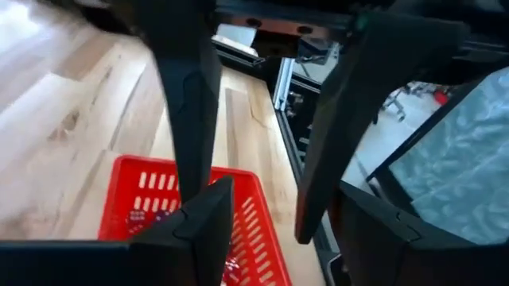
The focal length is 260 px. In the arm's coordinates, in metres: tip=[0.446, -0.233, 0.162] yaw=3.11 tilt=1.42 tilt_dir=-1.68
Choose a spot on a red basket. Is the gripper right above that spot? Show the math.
Red basket: at (144, 183)
Going straight down, the gripper lands at: (280, 189)
Gap right in the image ~ -0.060 m
Gap up in the image ~ 0.072 m
Image right, in the arm's axes = (cos(yaw), sin(yaw)) = (cos(3.11), sin(3.11)) = (-1.000, 0.032)
Image up, in the arm's axes = (-sin(yaw), cos(yaw)) = (-0.032, -1.000)
Move = gap right * image right + gap up * image up = -0.060 * (-1.000, 0.032) + 0.072 * (-0.032, -1.000) = (0.058, -0.074) m
Goal = tip + move = (0.446, -0.233) + (0.058, -0.074) = (0.504, -0.307) m
Distance to move = sqrt(0.058**2 + (-0.074)**2) = 0.094 m
Lined up (within 0.02 m)? 0.094 >= 0.02, so no
